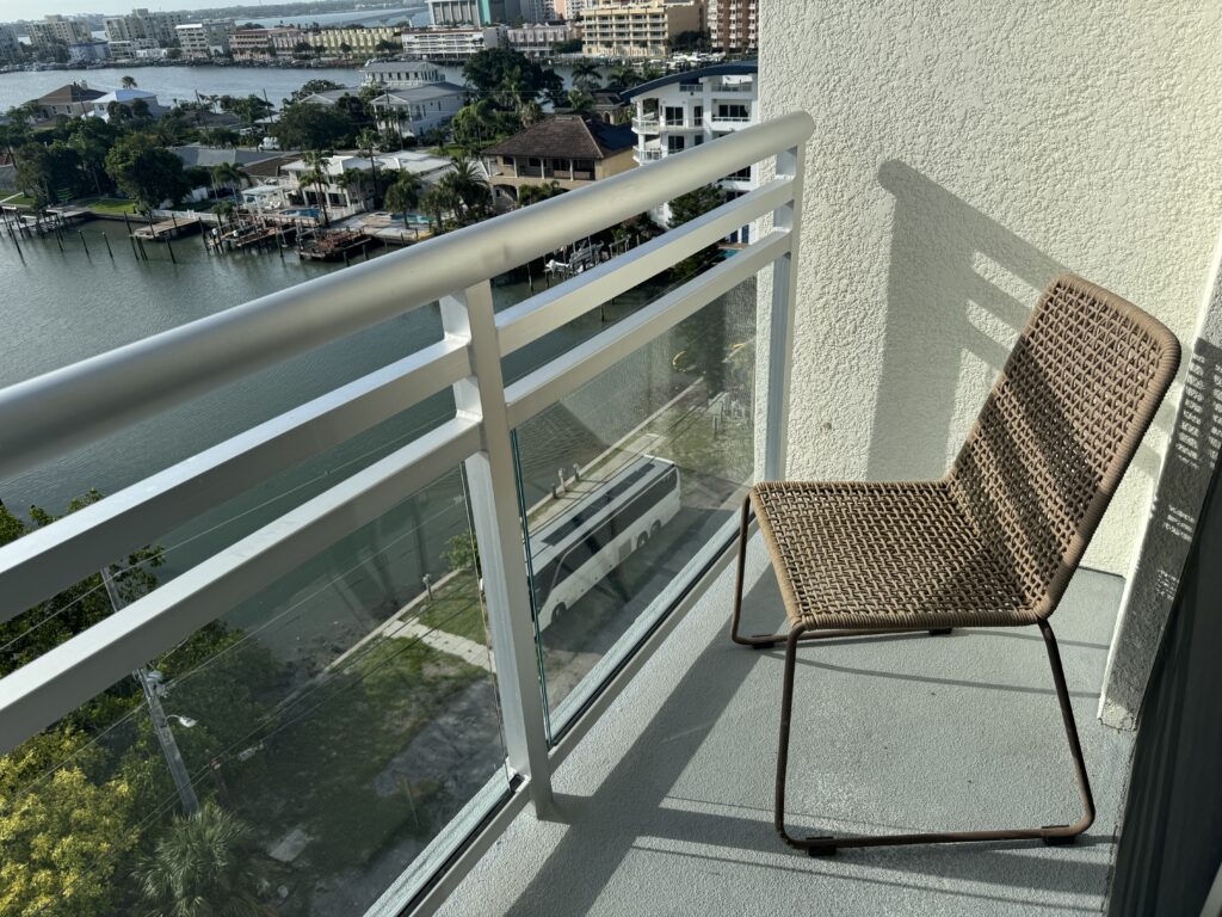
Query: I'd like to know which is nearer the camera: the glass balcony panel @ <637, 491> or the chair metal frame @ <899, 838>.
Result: chair metal frame
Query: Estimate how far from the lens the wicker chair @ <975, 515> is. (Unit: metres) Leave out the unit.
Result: 2.000
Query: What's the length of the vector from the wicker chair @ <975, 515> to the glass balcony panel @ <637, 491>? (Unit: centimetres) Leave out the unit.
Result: 59.4
